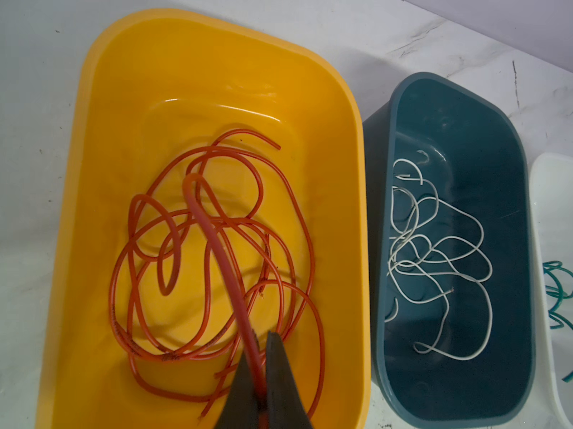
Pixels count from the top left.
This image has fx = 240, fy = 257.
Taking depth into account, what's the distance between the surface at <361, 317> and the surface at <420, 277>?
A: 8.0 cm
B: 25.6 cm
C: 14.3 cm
C
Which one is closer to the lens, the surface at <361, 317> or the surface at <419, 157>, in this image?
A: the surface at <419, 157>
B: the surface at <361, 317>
B
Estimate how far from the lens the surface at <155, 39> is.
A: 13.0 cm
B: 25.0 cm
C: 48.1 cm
A
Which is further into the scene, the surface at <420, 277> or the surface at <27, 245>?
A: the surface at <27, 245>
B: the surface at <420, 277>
B
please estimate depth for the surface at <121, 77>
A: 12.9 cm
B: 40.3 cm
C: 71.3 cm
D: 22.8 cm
A
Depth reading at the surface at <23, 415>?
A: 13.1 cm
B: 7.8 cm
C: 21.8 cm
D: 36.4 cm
A
